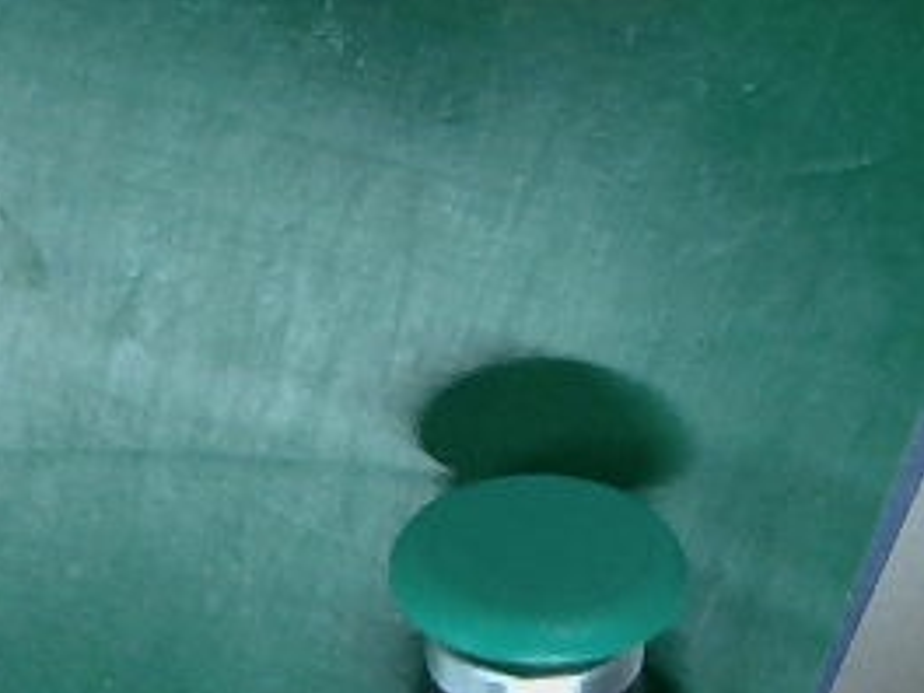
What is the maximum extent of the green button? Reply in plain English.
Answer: 1.5 in end to end.
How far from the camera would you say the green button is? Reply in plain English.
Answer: 8.3 in from the camera.
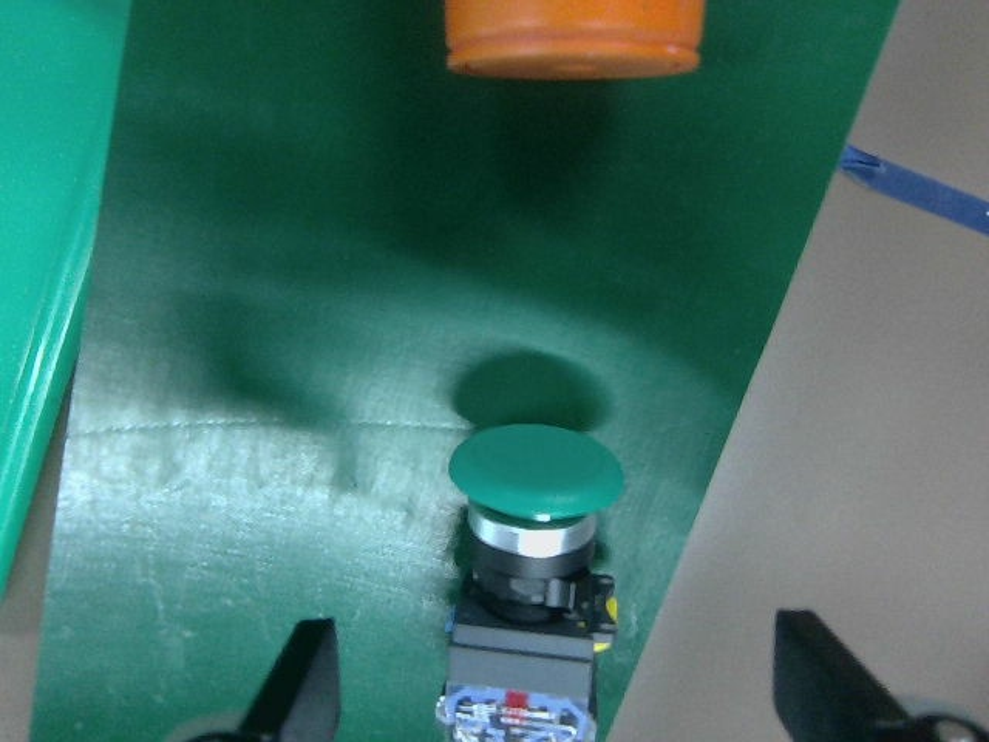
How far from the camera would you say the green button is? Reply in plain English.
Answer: 6.1 in from the camera.
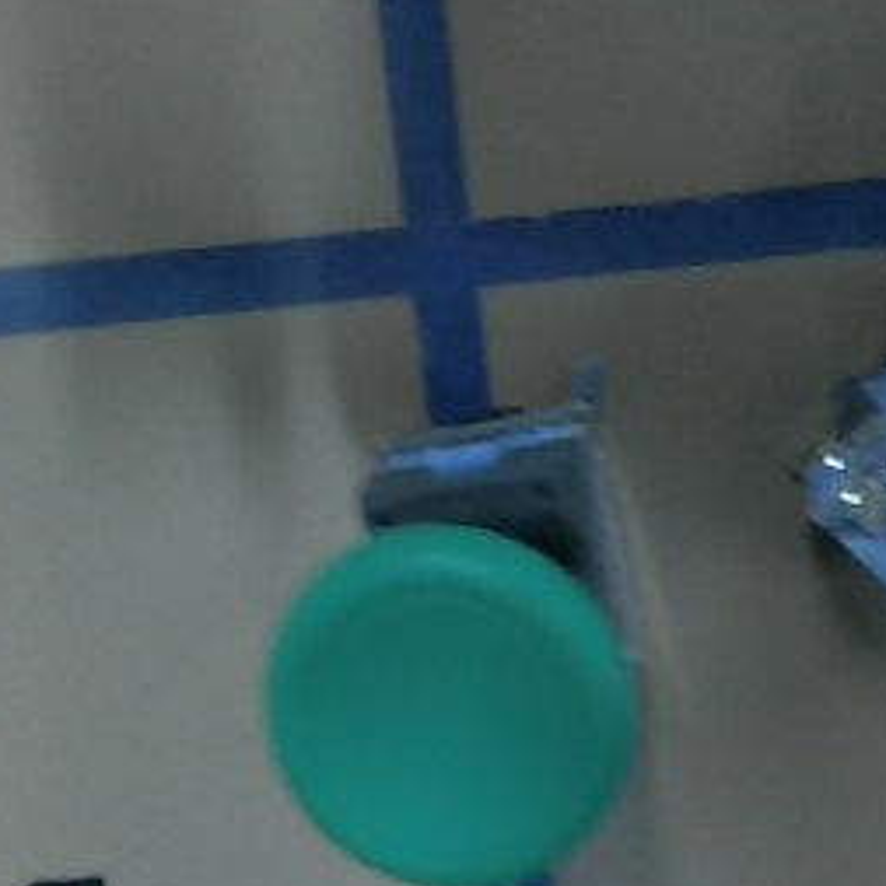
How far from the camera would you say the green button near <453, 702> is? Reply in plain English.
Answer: 6.5 in from the camera.
